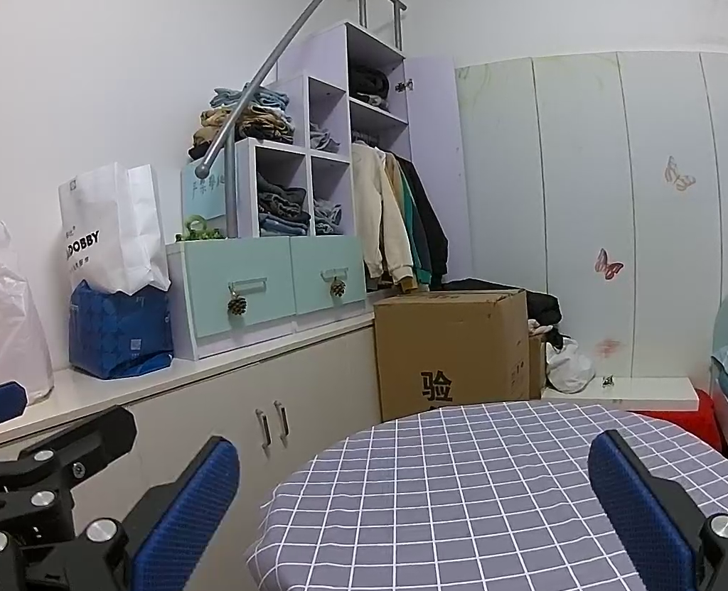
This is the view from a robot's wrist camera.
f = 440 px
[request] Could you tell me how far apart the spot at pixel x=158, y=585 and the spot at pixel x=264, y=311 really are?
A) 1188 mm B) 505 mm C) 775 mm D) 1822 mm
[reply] A)
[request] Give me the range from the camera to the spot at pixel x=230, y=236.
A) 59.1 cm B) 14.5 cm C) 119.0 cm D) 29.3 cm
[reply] C)
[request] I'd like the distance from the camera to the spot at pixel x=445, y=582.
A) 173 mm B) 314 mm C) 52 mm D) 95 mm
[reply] B)
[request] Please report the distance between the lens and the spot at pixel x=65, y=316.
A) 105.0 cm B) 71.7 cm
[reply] A)
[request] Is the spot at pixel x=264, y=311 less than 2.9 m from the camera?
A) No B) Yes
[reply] B)
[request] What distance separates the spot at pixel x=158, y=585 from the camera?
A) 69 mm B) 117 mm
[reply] A)
